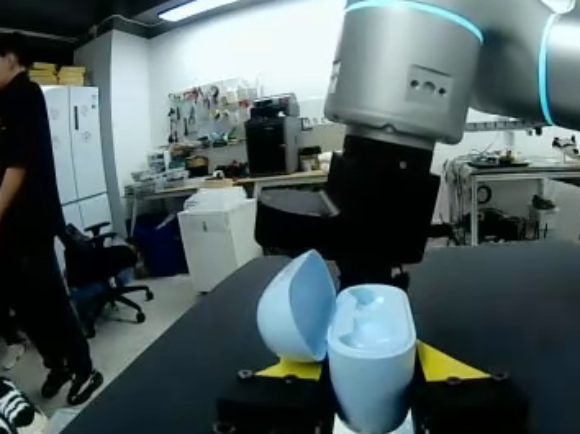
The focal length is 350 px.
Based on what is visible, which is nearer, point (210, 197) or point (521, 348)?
point (521, 348)

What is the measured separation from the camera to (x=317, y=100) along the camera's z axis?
3010 mm

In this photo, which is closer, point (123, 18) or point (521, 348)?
point (521, 348)

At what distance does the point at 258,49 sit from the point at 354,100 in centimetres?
342.6

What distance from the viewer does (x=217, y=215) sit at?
2218mm

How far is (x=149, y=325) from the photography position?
2133 millimetres

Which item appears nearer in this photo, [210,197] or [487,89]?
[487,89]

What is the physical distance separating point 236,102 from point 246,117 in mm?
194

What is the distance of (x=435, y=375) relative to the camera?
8.2cm

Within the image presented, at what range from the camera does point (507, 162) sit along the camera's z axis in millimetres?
1910

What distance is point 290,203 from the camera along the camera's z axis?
0.219 metres

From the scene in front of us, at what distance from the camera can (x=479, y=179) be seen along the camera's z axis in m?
1.918

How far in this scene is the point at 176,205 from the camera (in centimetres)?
354.7

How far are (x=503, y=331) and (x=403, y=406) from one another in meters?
0.315

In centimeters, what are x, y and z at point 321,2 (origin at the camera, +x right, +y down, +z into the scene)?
(19.4, -208.6, 291.3)

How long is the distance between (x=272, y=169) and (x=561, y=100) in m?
2.707

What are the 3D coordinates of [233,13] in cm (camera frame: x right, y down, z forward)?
(-72.5, -212.5, 322.4)

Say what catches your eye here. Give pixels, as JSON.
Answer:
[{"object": "light blue earbud case", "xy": [371, 351]}]
